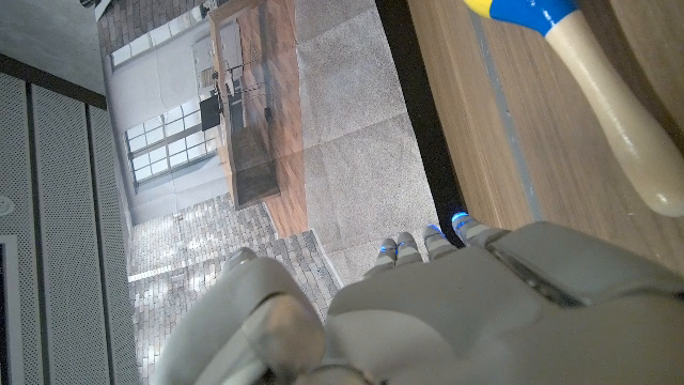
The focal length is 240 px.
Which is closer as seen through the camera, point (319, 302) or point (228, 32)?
point (319, 302)

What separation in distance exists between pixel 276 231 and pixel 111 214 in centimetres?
115.1

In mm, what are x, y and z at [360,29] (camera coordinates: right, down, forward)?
(38, -349, 514)

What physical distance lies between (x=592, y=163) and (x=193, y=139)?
28.19 inches

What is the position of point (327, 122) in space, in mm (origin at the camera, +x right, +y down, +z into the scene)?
(-34, -165, 518)

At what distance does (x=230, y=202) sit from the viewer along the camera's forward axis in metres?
0.561

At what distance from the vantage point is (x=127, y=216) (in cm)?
63.8

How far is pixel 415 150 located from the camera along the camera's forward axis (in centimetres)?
46.5

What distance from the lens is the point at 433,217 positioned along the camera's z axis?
0.445 m

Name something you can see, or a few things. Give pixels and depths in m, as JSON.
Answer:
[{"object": "maraca", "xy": [599, 91], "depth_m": 0.117}]

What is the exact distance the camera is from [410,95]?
1.663 ft

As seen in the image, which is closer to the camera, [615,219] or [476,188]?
[615,219]

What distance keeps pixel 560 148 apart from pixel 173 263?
28.93 inches

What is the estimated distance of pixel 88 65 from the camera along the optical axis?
1.128m

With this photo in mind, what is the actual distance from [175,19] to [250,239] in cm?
60.9

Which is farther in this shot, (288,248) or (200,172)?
(200,172)

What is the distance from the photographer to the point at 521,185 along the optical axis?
0.243 meters

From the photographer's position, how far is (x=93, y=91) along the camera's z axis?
125.5cm
